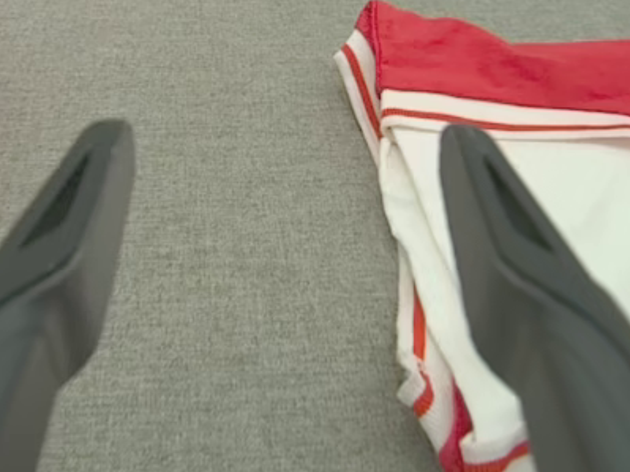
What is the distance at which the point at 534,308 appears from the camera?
8.5 centimetres

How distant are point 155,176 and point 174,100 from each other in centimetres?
4.5

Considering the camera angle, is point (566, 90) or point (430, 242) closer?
point (430, 242)

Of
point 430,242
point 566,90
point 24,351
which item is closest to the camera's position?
point 24,351

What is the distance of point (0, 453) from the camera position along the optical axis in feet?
0.23

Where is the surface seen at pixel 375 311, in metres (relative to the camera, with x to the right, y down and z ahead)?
(0.018, 0.022, 0.242)

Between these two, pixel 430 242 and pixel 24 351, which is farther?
pixel 430 242

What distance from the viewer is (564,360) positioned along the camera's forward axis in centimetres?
7.9

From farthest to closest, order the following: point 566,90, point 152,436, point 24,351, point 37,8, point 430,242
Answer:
point 37,8 → point 566,90 → point 430,242 → point 152,436 → point 24,351

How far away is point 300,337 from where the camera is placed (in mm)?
235

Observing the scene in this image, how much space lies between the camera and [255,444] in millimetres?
214

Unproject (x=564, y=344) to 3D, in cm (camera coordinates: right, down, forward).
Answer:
(2.4, 1.0, 8.0)

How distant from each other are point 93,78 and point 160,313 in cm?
12.5

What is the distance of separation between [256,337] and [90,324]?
5.84 inches

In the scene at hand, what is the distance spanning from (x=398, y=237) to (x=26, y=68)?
0.18 meters

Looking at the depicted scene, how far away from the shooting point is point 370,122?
0.949 feet

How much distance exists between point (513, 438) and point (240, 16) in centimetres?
23.6

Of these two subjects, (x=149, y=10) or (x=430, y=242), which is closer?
(x=430, y=242)

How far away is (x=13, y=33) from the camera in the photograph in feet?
1.10

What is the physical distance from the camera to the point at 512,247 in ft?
0.29

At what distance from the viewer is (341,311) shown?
241 mm

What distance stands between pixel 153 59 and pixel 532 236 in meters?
0.26

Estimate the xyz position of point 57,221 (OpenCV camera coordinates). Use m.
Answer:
(-0.029, -0.002, 0.087)
